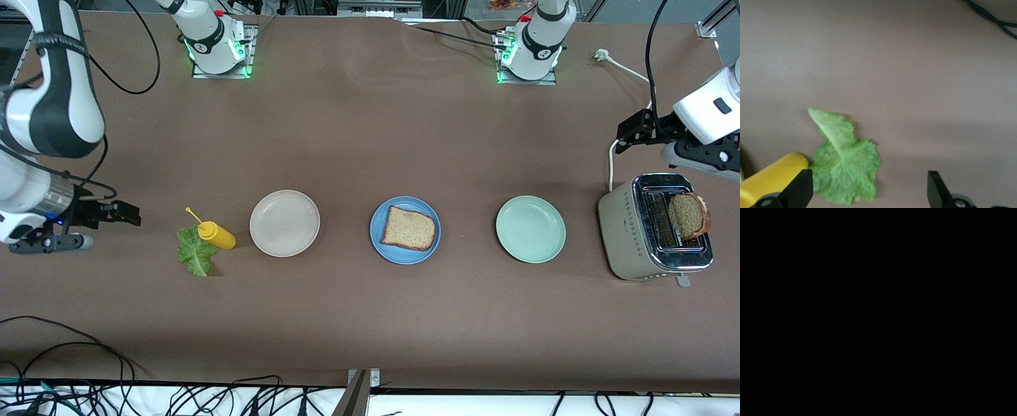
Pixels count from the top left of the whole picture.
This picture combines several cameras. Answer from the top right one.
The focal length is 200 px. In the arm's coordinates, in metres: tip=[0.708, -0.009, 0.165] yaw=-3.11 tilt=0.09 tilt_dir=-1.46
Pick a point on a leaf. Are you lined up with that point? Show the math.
Leaf: pixel (844, 163)
Where the gripper would land: (877, 137)
Offset right in the image ≈ -0.053 m
Offset up in the image ≈ -0.035 m
Image right, in the arm's axes = (cos(yaw), sin(yaw)) = (cos(-3.11), sin(-3.11)) = (-1.000, -0.032)
Image up, in the arm's axes = (-sin(yaw), cos(yaw)) = (0.032, -1.000)
Move = offset right × image right + offset up × image up = -0.053 × (-1.000, -0.032) + (-0.035) × (0.032, -1.000) = (0.052, 0.037) m
New position = tip + move = (0.708, -0.009) + (0.052, 0.037) = (0.760, 0.028) m
Distance to move = √(0.052² + 0.037²) = 0.064 m
Lined up (within 0.02 m)? 0.064 ≥ 0.02, so no
